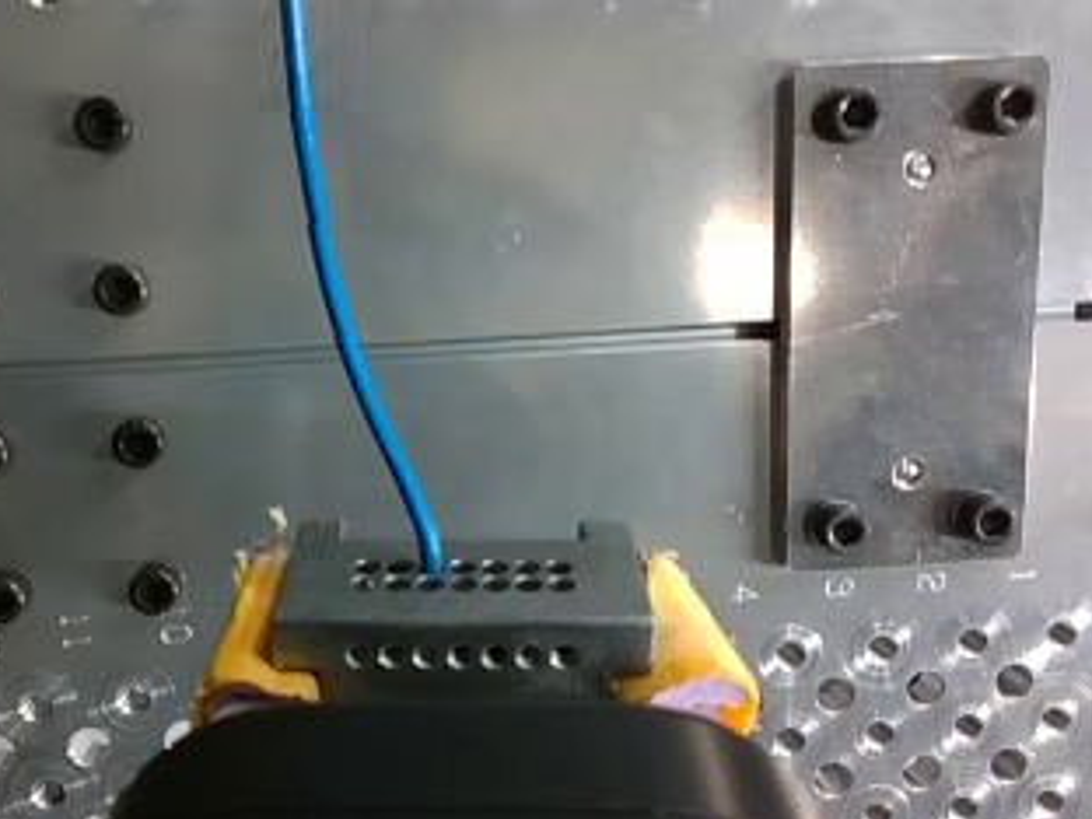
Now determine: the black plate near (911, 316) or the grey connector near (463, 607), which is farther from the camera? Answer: The black plate.
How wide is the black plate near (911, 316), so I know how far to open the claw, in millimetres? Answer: 51 mm.
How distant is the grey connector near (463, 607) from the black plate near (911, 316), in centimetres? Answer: 14.0 cm.
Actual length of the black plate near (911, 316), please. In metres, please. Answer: 0.099 m.
